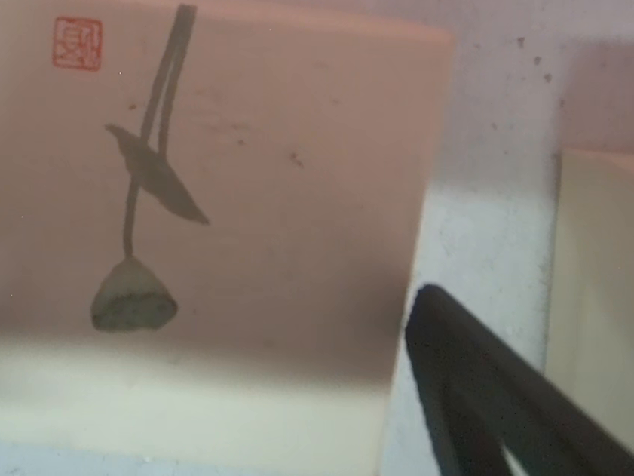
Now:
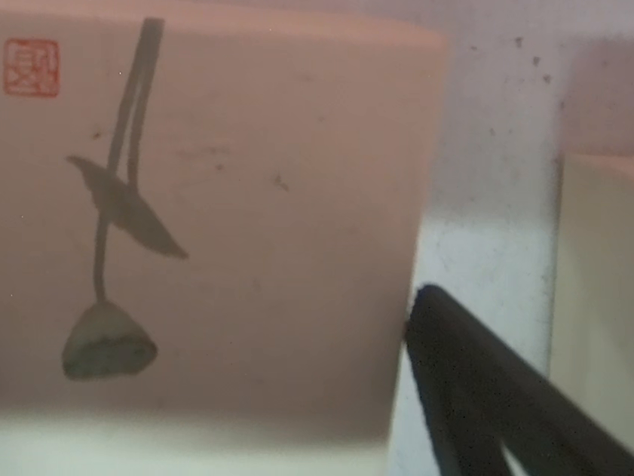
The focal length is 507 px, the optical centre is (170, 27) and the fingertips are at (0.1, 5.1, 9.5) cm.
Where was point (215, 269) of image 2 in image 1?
[233, 235]
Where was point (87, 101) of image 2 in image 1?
[125, 76]
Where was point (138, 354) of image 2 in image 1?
[160, 310]
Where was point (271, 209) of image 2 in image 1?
[282, 181]
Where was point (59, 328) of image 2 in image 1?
[90, 281]
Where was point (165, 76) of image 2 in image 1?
[195, 57]
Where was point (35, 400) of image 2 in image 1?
[66, 343]
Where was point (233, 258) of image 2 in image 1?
[247, 225]
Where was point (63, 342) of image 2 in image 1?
[93, 294]
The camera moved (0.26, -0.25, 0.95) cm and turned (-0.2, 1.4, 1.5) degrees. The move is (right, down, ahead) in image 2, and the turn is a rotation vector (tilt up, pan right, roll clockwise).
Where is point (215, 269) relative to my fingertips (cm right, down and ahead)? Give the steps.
In image 1: (233, 235)
Lens distortion: small
With the camera's turn undone = (233, 235) rotated by (0.2, -1.4, -1.5) degrees = (226, 231)
Parallax in y = 231 − 269 = -38 px
Pixels from centre = 231 − 27 = 204 px
Depth = (focal length × move down − pixels from centre × move ahead) ÷ parallax = (507 × (-0.25) − 204 × 0.95) ÷ (-38) = (-126.75 − 193.8) ÷ (-38) = -320.55 ÷ (-38) = 8.4 cm
Right of the camera ≈ 0.8 cm
Down from the camera ≈ 3.8 cm
Offset = (right, down, depth) − fingertips = (0.8, 3.8, 8.4) − (0.1, 5.1, 9.5) = (0.7, -1.3, -1.1) cm
Between the fingers? maybe
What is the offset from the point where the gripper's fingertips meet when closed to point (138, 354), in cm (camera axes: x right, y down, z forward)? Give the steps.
In image 1: (160, 310)
Lens distortion: small
With the camera's turn undone = (160, 310) rotated by (0.2, -1.4, -1.5) degrees = (155, 308)
Parallax in y = 308 − 354 = -46 px
Pixels from centre = 308 − 27 = 281 px
Depth = (focal length × move down − pixels from centre × move ahead) ÷ parallax = (507 × (-0.25) − 281 × 0.95) ÷ (-46) = (-126.75 − 266.95) ÷ (-46) = -393.7 ÷ (-46) = 8.6 cm
Right of the camera ≈ -0.5 cm
Down from the camera ≈ 5.1 cm
Offset = (right, down, depth) − fingertips = (-0.5, 5.1, 8.6) − (0.1, 5.1, 9.5) = (-0.6, 0.0, -0.9) cm
Between the fingers? yes
